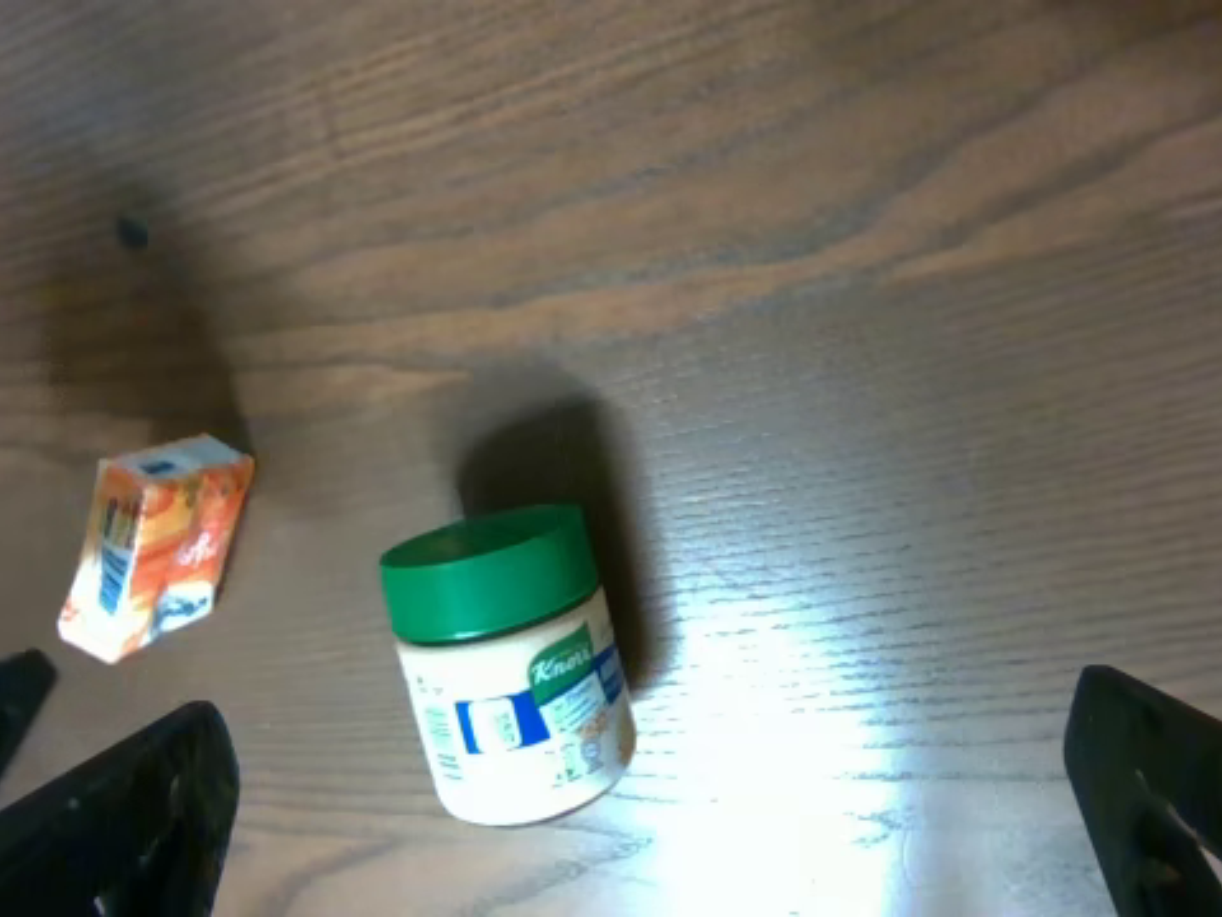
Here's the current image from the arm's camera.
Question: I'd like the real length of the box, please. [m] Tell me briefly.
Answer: Around 0.079 m long.

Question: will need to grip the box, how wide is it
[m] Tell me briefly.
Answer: Looks like 0.052 m.

